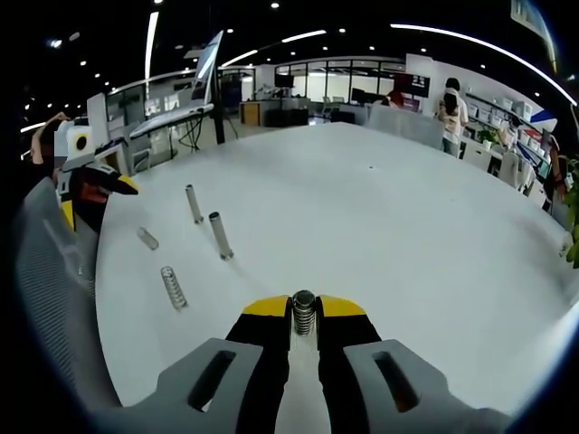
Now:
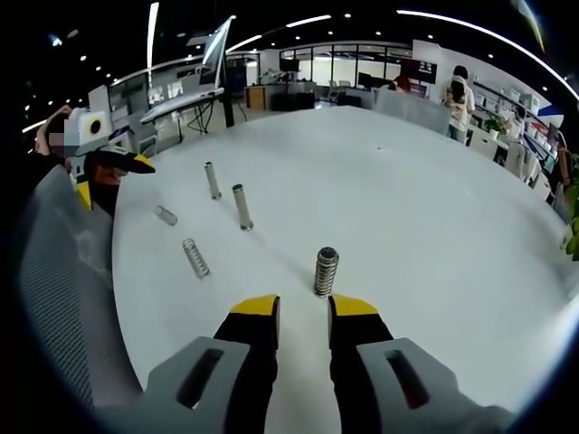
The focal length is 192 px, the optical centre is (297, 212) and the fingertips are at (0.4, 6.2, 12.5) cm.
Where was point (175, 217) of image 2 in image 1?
[157, 241]
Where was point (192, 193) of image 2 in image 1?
[175, 215]
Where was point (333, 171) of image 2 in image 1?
[321, 193]
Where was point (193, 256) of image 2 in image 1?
[170, 285]
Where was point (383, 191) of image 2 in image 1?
[373, 214]
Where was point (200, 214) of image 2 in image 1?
[181, 240]
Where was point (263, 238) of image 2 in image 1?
[243, 269]
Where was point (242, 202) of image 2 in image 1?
[220, 231]
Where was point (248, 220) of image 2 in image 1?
[227, 249]
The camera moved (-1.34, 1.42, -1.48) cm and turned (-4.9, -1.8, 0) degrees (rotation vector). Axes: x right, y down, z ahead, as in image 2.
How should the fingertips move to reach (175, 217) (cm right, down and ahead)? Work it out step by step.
Same point in image 1: (157, 241)
Lens distortion: too large to triangulate
Depth by eye ≈ 23.3 cm
Right of the camera ≈ -17.2 cm
Down from the camera ≈ 0.7 cm
From the fingertips = (right, down, depth) − fingertips = (-17.2, 0.7, 23.3) − (0.4, 6.2, 12.5) = (-17.6, -5.5, 10.8) cm
Is that point where the fingertips would close? no
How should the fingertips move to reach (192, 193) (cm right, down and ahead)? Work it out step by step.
Same point in image 1: (175, 215)
Lens distortion: too large to triangulate
Depth by eye ≈ 29.0 cm
Right of the camera ≈ -17.8 cm
Down from the camera ≈ -3.3 cm
From the fingertips = (right, down, depth) − fingertips = (-17.8, -3.3, 29.0) − (0.4, 6.2, 12.5) = (-18.2, -9.5, 16.5) cm
Is that point where the fingertips would close? no
